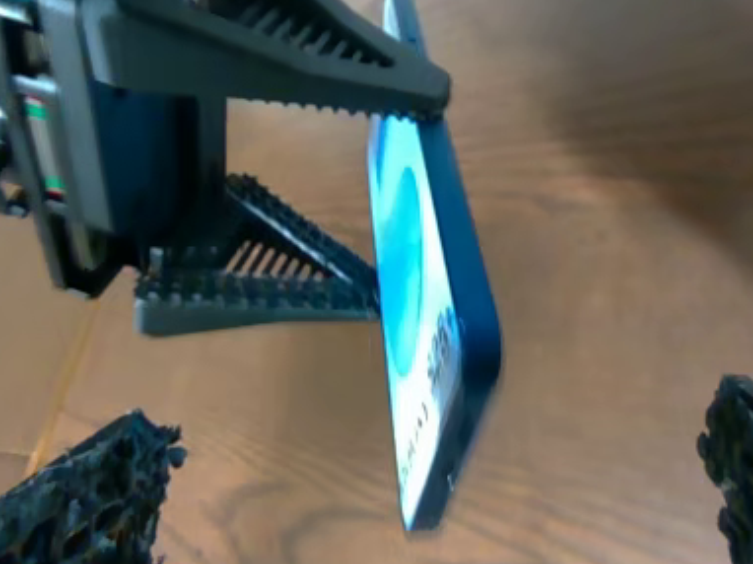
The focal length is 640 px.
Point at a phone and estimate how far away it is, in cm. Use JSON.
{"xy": [440, 320], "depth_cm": 11.6}
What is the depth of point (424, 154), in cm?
14.0
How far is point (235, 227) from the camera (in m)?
0.219
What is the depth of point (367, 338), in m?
0.441
